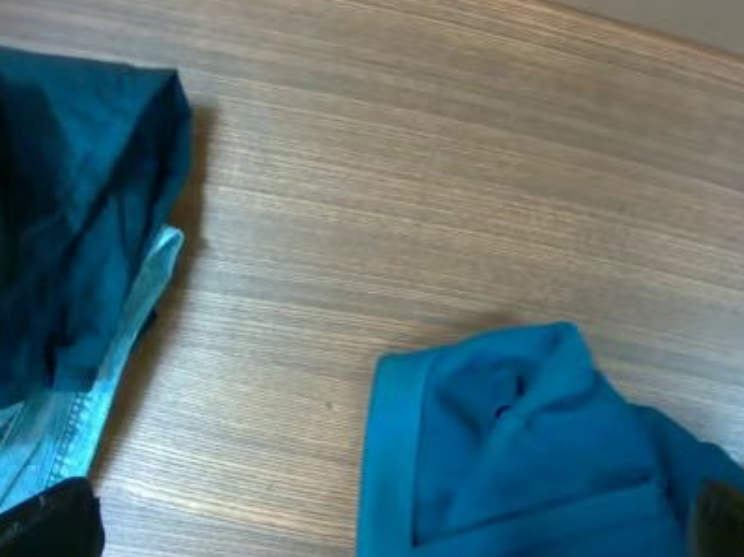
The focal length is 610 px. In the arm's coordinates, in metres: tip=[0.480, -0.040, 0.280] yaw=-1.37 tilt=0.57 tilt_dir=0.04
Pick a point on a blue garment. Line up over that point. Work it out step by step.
Blue garment: pixel (47, 430)
Spot straight below the gripper: (349, 398)
Gap right in the image: about -0.170 m
Gap up in the image: about -0.017 m
Image right, in the arm's axes = (cos(yaw), sin(yaw)) = (cos(-1.37), sin(-1.37)) = (0.199, -0.980)
Image up, in the arm's axes = (-sin(yaw), cos(yaw)) = (0.980, 0.199)
Move = gap right * image right + gap up * image up = -0.170 * (0.199, -0.980) + (-0.017) * (0.980, 0.199) = (-0.050, 0.163) m
Goal = tip + move = (0.480, -0.040) + (-0.050, 0.163) = (0.430, 0.123) m
Distance to move = sqrt((-0.050)^2 + 0.163^2) = 0.170 m
Lined up to begin with (within 0.02 m)? 0.170 >= 0.02, so no
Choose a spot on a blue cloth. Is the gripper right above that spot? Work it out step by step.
Blue cloth: pixel (533, 479)
Spot straight below the gripper: (349, 398)
Gap right in the image: about 0.109 m
Gap up in the image: about -0.046 m
Image right, in the arm's axes = (cos(yaw), sin(yaw)) = (cos(-1.37), sin(-1.37)) = (0.199, -0.980)
Image up, in the arm's axes = (-sin(yaw), cos(yaw)) = (0.980, 0.199)
Move = gap right * image right + gap up * image up = 0.109 * (0.199, -0.980) + (-0.046) * (0.980, 0.199) = (-0.023, -0.116) m
Goal = tip + move = (0.480, -0.040) + (-0.023, -0.116) = (0.457, -0.156) m
Distance to move = sqrt((-0.023)^2 + (-0.116)^2) = 0.118 m
Lined up (within 0.02 m)? 0.118 >= 0.02, so no
